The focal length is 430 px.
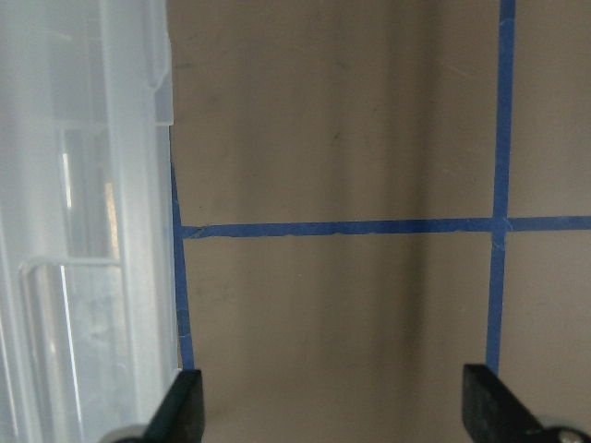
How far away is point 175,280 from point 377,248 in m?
0.156

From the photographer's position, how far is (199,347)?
1.123 feet

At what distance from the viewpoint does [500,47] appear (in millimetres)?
284

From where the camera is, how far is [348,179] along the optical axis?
1.011 ft

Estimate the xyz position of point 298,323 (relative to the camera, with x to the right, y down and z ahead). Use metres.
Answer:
(0.001, 0.079, 0.332)

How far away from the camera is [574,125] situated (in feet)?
0.952

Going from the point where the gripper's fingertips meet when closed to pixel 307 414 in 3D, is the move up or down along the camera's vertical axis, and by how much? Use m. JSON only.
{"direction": "down", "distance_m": 0.099}

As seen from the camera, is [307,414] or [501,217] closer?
[501,217]

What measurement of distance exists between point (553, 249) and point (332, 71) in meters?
0.202

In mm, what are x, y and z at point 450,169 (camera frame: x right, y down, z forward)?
(107, -37, 302)

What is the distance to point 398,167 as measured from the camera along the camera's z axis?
0.998 ft

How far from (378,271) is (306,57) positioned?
16.1cm

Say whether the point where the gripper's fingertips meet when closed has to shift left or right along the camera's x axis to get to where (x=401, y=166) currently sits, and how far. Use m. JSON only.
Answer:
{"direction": "right", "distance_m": 0.062}

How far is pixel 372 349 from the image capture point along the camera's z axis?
1.090 ft

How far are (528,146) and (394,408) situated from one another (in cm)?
22.1

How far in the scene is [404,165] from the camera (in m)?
0.303

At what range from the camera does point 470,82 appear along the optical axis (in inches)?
11.40

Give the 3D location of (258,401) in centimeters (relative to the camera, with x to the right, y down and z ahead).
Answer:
(-3.2, 14.6, 34.8)

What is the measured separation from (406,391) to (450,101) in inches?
8.72

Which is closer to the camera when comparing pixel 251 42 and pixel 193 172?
pixel 251 42

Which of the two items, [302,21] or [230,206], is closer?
[302,21]

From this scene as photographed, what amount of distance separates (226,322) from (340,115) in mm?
179

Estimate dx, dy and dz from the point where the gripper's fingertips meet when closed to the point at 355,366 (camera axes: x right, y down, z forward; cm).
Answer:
(3.4, 5.6, 17.6)

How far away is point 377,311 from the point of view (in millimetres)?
326

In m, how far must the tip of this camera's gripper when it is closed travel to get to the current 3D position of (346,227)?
0.166
